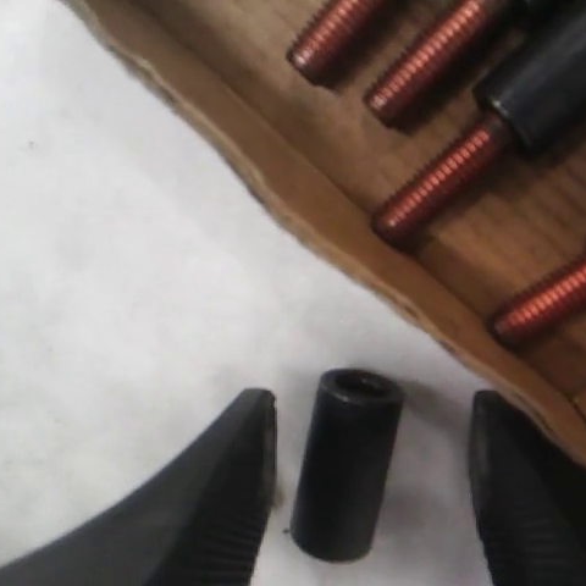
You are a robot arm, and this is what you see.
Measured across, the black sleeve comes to 0.018 m.
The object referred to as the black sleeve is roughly 0.039 m long.
